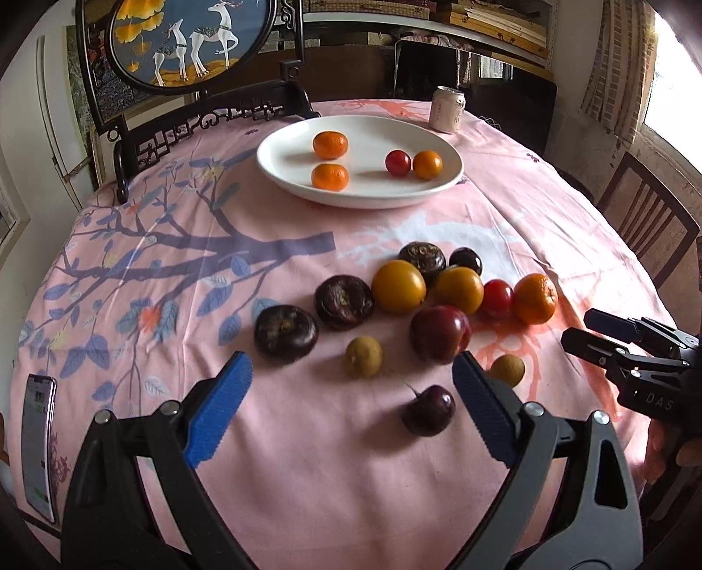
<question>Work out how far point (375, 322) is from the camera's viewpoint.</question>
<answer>~18.8 centimetres</answer>
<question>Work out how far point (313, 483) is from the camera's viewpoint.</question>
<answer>~11.8 centimetres</answer>
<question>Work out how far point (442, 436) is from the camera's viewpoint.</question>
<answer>~13.6 centimetres</answer>
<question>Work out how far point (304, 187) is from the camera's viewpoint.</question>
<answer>~23.2 centimetres</answer>
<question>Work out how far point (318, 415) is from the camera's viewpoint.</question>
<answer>~14.6 centimetres</answer>
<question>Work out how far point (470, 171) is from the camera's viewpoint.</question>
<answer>~34.1 centimetres</answer>
